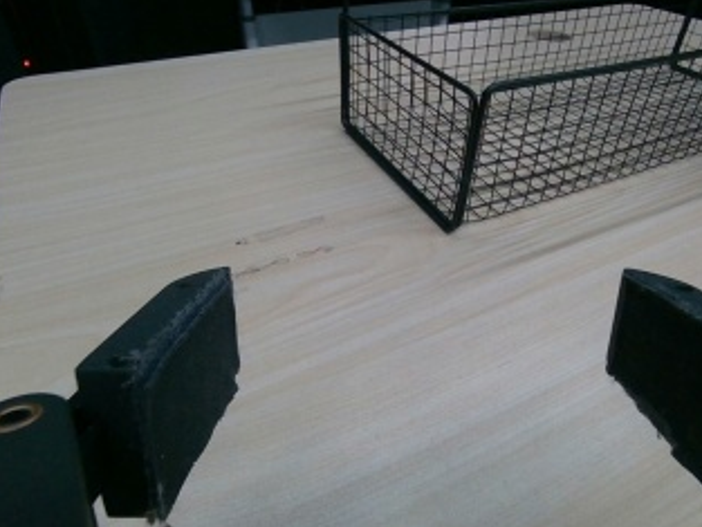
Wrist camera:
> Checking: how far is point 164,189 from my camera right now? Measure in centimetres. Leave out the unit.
30.9
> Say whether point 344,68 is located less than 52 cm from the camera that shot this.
Yep
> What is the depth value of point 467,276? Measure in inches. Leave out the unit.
9.7
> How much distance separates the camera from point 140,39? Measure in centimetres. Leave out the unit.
123.0
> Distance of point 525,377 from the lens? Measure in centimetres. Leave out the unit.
19.9
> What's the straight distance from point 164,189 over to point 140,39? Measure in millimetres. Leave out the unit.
1125
